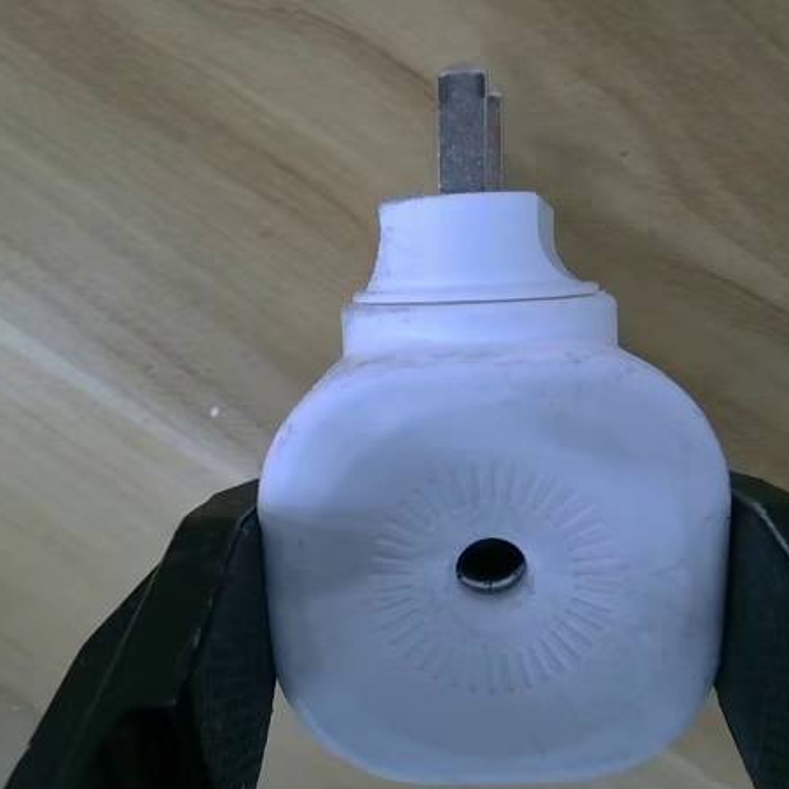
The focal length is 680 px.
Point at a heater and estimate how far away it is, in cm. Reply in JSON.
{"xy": [494, 561], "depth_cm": 8.4}
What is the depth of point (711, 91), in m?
0.11
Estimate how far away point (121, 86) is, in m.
0.12
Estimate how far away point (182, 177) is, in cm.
12.1
